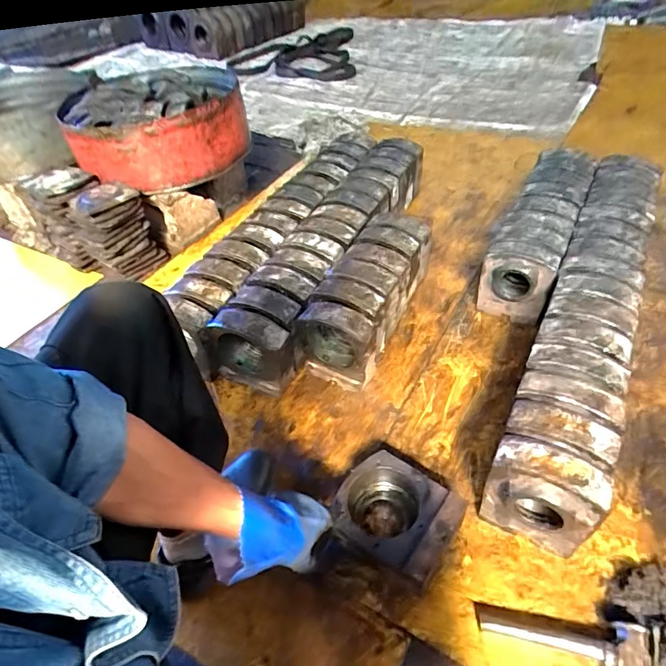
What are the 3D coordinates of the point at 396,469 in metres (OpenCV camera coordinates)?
(0.113, 0.242, 0.800)

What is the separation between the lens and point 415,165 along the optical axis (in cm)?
121.1

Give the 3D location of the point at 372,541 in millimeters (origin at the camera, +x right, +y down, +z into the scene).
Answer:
(61, 327, 706)

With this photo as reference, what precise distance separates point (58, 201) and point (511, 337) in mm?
1247

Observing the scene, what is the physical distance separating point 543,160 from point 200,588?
47.89 inches

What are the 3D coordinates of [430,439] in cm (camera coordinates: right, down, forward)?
(19.9, 21.8, 92.1)

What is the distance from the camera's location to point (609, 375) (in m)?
0.768

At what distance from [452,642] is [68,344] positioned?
0.678m

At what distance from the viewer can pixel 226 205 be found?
160.1 centimetres

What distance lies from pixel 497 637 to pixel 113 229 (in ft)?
4.116

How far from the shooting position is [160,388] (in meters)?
0.542

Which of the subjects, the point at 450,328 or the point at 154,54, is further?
the point at 154,54

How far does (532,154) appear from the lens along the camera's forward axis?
138.6 centimetres

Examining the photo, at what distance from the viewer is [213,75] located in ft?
4.290

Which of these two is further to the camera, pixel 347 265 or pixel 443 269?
pixel 443 269

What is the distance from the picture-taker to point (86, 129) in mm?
1212

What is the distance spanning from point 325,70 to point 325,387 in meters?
1.058

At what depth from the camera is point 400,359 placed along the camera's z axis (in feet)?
3.536

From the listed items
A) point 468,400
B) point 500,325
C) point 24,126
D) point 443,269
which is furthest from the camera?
point 24,126

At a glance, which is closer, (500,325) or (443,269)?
(500,325)

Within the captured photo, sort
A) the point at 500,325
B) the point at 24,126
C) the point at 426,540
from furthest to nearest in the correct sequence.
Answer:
the point at 24,126 > the point at 500,325 > the point at 426,540

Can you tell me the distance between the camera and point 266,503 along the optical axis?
58.9cm

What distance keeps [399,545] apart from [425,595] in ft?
0.346
